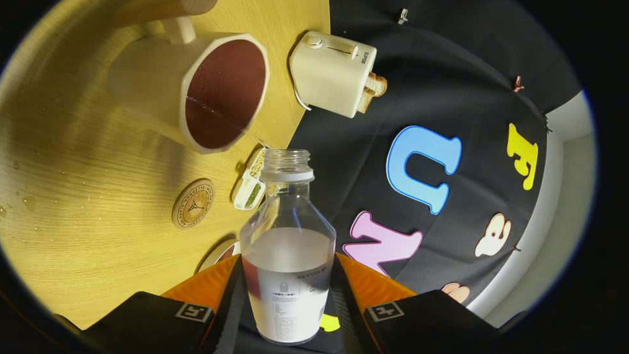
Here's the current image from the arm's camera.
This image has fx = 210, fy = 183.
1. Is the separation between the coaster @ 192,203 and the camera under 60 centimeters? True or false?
True.
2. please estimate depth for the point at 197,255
32.8 centimeters.
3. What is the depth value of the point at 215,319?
6.3 centimeters.
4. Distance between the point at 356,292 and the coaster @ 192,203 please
25.4 centimeters.
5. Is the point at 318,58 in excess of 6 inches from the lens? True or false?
True.
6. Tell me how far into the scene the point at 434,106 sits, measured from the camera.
70.3 centimeters.
